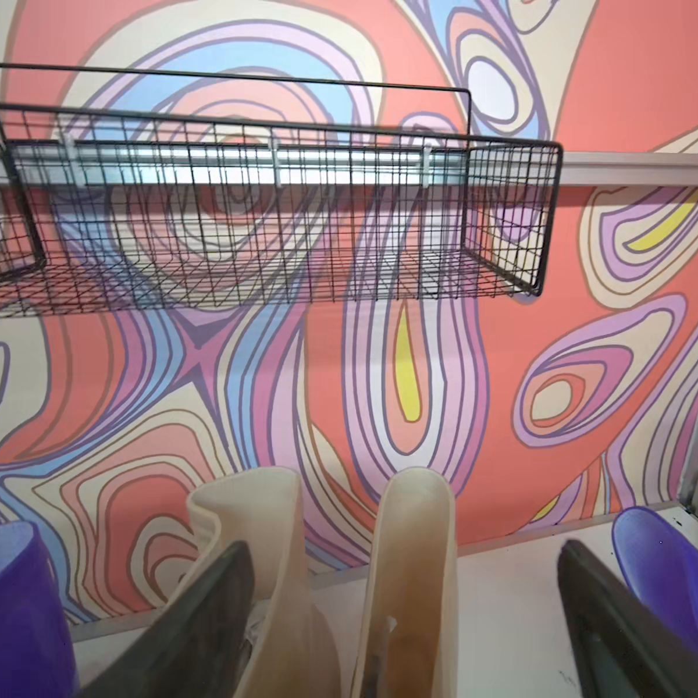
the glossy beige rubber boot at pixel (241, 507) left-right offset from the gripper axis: 9.1 centimeters to the left.
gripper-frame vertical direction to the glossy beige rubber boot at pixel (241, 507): Down.
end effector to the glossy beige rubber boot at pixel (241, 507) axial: 9.4 centimeters.
